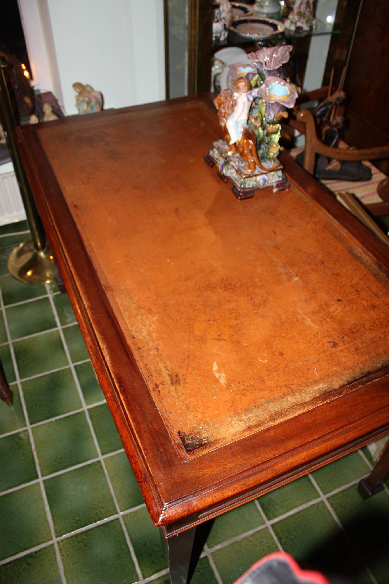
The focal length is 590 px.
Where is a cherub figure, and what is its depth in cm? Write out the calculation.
Location: (239, 124)
Endpoints: (233, 80), (252, 171)
Size in pixels = √((252 − 233)² + (171 − 80)²) = 93 px
Actual size ≈ 26.7 cm
Depth = focal length × actual size / size in pixels = 590 × 26.7 / 93 = 169.4 cm
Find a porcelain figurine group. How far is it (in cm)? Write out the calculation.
Location: (253, 123)
Endpoints: (241, 198), (266, 48)
Size in pixels = √((266 − 241)² + (198 − 48)²) = 152 px
Actual size ≈ 43.7 cm
Depth = focal length × actual size / size in pixels = 590 × 43.7 / 152 = 169.6 cm
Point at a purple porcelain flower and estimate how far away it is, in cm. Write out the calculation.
Location: (276, 91)
Endpoints: (252, 89), (297, 95)
Size in pixels = √((297 − 252)² + (95 − 89)²) = 45 px
Actual size ≈ 12.4 cm
Depth = focal length × actual size / size in pixels = 590 × 12.4 / 45 = 162.6 cm
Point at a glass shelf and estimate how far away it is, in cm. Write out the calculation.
Location: (280, 35)
Endpoints: (212, 44), (339, 30)
Size in pixels = √((339 − 212)² + (44 − 30)²) = 128 px
Actual size ≈ 52.8 cm
Depth = focal length × actual size / size in pixels = 590 × 52.8 / 128 = 243.4 cm
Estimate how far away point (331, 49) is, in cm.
265.2
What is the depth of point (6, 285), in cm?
240.0
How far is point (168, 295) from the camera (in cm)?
146.3
